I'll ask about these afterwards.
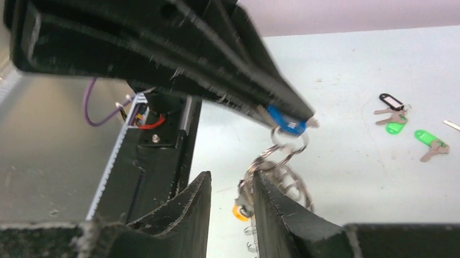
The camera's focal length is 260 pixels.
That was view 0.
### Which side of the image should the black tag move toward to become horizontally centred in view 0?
left

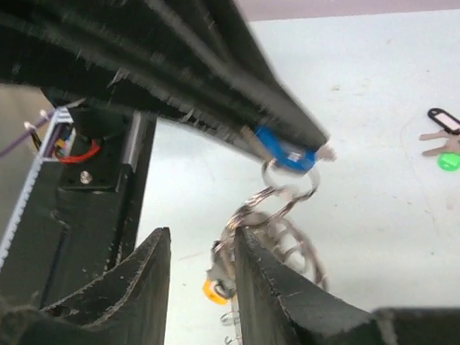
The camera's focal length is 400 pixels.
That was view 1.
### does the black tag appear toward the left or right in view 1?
right

